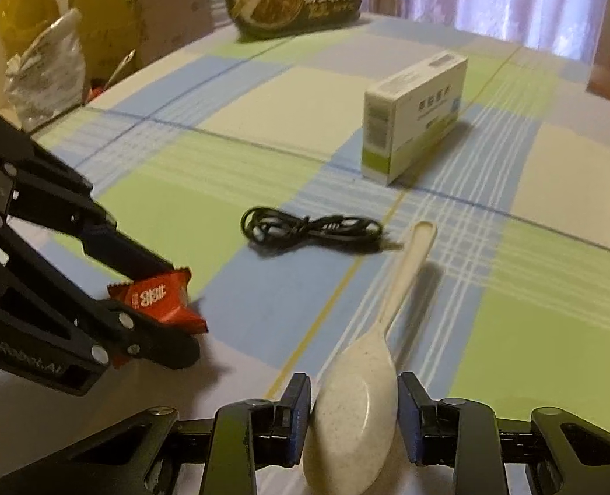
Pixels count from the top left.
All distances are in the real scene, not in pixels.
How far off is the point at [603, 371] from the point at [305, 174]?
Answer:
It's about 24.6 cm.
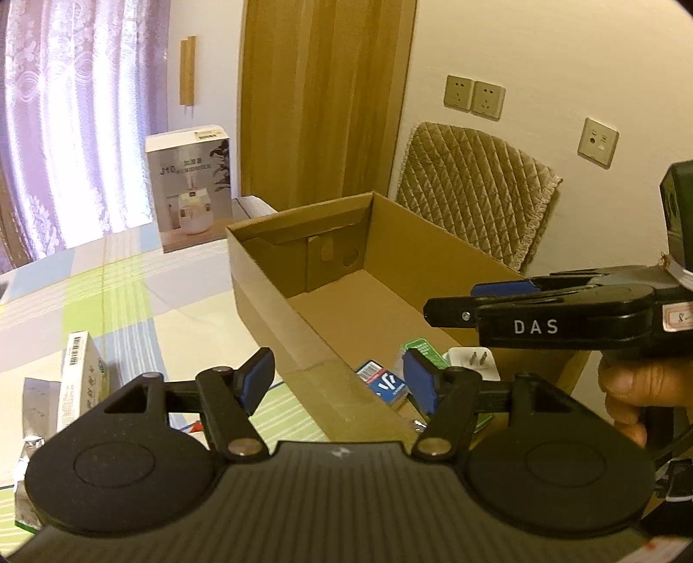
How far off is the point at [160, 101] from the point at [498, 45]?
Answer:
It's about 123.6 cm.
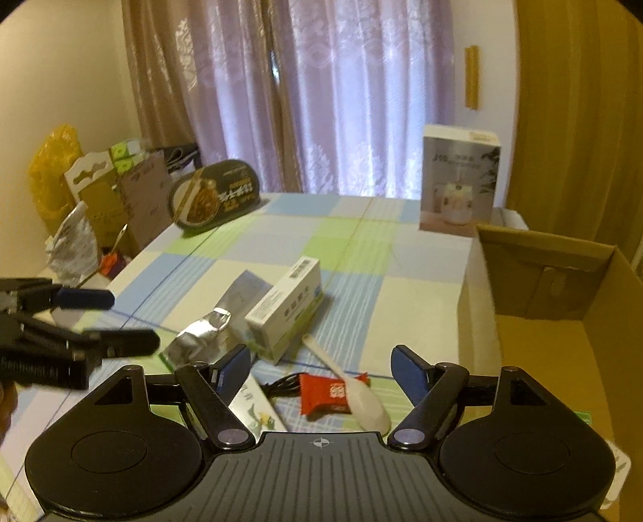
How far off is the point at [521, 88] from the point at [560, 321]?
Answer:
It's about 45.7 cm.
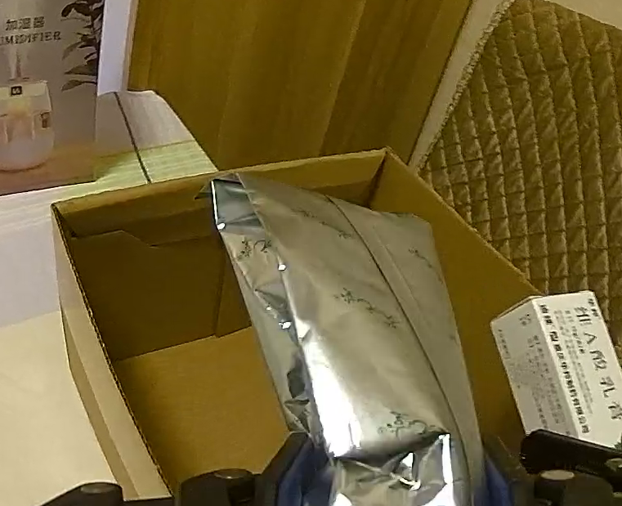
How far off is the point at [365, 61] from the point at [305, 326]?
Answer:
It's about 75.6 cm.
